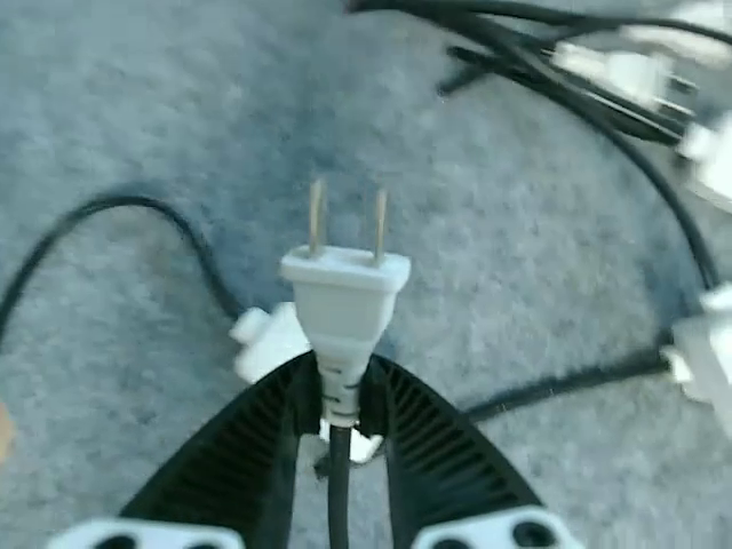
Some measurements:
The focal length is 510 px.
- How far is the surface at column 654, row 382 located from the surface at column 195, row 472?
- 0.170 m
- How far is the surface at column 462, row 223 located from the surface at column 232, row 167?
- 0.086 m
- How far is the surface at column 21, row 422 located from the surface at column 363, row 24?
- 0.184 m
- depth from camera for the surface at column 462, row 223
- 0.193 m
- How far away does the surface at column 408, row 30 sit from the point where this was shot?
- 0.201 m
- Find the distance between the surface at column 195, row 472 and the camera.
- 0.087 m
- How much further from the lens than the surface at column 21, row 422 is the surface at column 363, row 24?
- 0.033 m
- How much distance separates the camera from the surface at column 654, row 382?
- 0.193 m
